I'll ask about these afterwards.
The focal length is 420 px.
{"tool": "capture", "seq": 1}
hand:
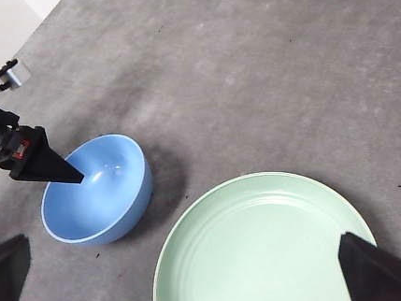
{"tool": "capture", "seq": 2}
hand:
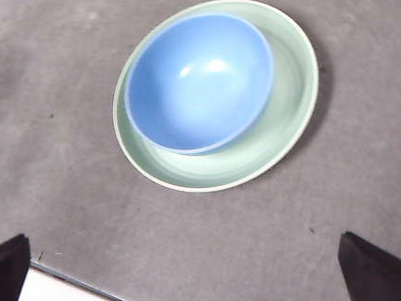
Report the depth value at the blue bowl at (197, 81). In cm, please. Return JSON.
{"value_cm": 43.5}
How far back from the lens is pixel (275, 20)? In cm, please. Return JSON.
{"value_cm": 40.9}
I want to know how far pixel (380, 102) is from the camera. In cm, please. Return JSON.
{"value_cm": 37.0}
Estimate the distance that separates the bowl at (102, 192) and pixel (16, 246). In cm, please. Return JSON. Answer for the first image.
{"value_cm": 41.1}
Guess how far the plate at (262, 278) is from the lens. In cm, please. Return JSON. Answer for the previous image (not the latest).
{"value_cm": 38.3}
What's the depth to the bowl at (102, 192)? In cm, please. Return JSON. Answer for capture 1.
{"value_cm": 51.6}
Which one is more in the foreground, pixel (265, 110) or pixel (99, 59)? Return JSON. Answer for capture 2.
{"value": "pixel (265, 110)"}
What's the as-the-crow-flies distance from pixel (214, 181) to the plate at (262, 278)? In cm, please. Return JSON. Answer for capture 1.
{"value_cm": 12.7}
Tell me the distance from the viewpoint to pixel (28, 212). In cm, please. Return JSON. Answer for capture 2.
{"value_cm": 45.3}
